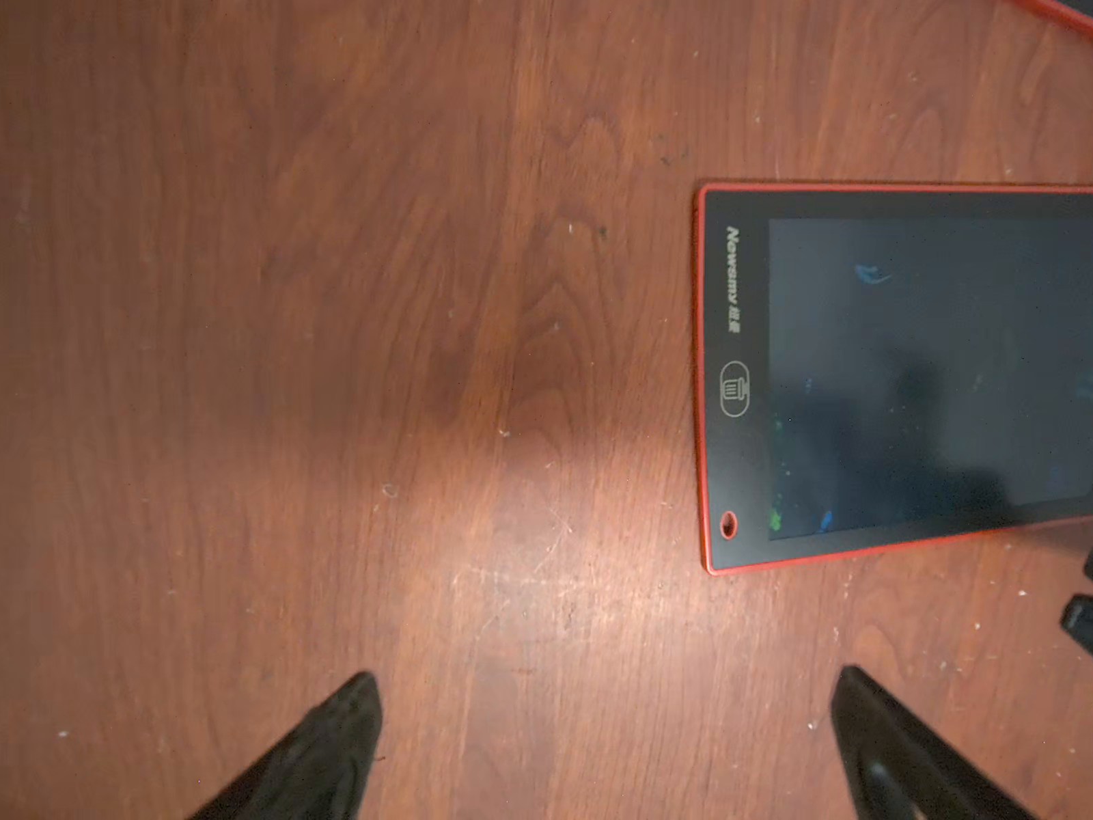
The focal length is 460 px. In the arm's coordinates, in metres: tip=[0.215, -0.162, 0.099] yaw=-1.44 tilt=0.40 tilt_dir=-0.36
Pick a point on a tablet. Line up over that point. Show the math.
Tablet: at (923, 329)
Going straight down, the gripper lands at: (568, 528)
Gap right in the picture ≈ 0.150 m
Gap up in the picture ≈ 0.074 m
Picture right, in the arm's axes = (cos(yaw), sin(yaw)) = (cos(-1.44), sin(-1.44)) = (0.130, -0.991)
Picture up, in the arm's axes = (-sin(yaw), cos(yaw)) = (0.991, 0.130)
Move = gap right * picture right + gap up * picture up = 0.150 * (0.130, -0.991) + 0.074 * (0.991, 0.130) = (0.093, -0.139) m
Goal = tip + move = (0.215, -0.162) + (0.093, -0.139) = (0.308, -0.301) m
Length of the move = sqrt(0.093^2 + (-0.139)^2) = 0.167 m
Lined up to begin with (within 0.02 m)? 0.167 >= 0.02, so no
